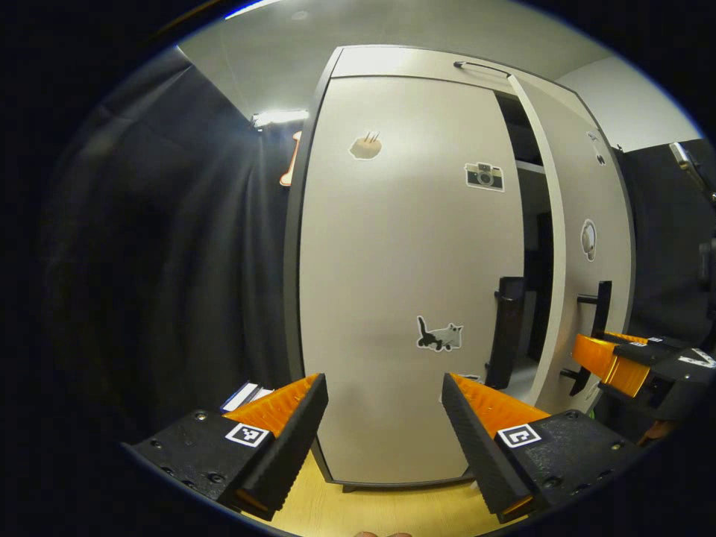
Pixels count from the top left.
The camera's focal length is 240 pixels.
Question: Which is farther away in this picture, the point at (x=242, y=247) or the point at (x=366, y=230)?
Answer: The point at (x=242, y=247) is more distant.

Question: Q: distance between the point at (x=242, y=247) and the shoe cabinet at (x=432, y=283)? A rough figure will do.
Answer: Somewhere around 29 inches.

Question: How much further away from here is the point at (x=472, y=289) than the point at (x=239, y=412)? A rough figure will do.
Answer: Estimated 6 inches.

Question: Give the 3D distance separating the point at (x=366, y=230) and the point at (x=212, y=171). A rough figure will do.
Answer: They're about 34 inches apart.

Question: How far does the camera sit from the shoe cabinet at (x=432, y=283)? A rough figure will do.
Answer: It's about 9 inches away.

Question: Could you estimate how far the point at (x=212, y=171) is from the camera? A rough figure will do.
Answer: Roughly 29 inches.

